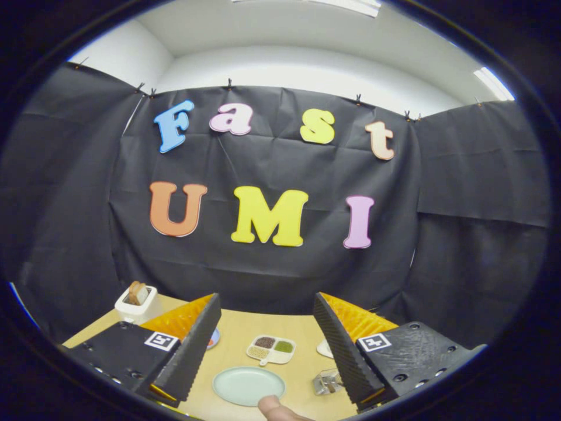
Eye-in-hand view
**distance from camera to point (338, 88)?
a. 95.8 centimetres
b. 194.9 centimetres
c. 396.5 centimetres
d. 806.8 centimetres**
a

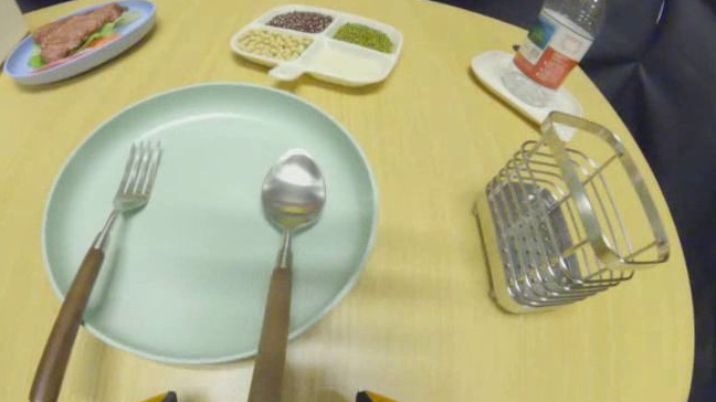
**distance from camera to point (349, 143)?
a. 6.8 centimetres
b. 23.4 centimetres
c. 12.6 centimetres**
b

